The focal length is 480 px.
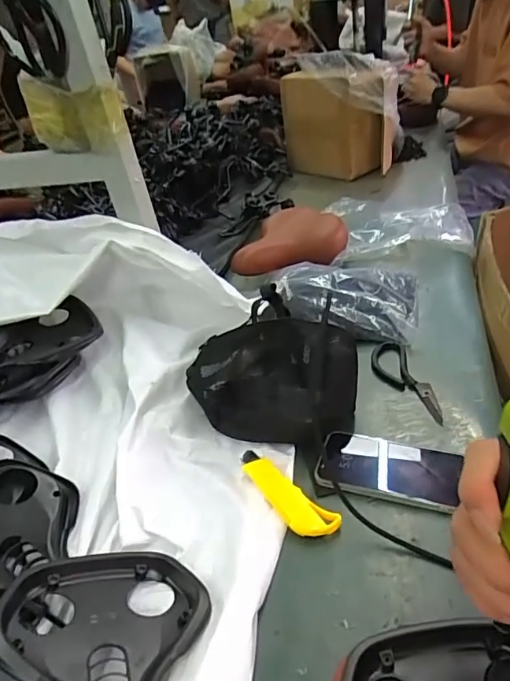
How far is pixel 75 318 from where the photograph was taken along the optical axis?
0.783 m

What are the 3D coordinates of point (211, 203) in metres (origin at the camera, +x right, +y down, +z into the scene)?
(-0.107, -0.340, 1.234)

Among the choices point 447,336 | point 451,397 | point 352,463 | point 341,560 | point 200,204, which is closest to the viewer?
point 341,560

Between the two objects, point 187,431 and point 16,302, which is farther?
point 16,302

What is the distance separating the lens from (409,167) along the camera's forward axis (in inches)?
52.19

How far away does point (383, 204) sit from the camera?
1110mm

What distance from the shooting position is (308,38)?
2.115m

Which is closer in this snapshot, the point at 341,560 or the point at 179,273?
the point at 341,560

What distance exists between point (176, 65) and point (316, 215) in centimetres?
194.5

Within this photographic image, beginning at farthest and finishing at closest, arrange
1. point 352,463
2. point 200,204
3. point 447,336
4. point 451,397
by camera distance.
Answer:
point 200,204, point 447,336, point 451,397, point 352,463

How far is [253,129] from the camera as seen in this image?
1.450 metres

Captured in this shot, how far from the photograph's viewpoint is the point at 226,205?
1212 mm

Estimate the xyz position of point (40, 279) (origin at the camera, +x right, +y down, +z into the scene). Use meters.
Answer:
(-0.327, -0.092, 0.765)

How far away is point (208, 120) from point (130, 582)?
3.927 ft

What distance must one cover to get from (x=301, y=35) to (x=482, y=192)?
42.33 inches

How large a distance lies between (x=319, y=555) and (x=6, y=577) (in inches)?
12.07

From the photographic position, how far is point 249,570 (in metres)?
0.461

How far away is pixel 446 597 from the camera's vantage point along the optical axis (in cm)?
41.9

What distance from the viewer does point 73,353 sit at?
698 mm

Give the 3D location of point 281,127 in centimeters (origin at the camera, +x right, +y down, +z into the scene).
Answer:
(8.7, -68.0, 157.9)

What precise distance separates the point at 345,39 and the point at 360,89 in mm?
1457

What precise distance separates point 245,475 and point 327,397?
133 millimetres
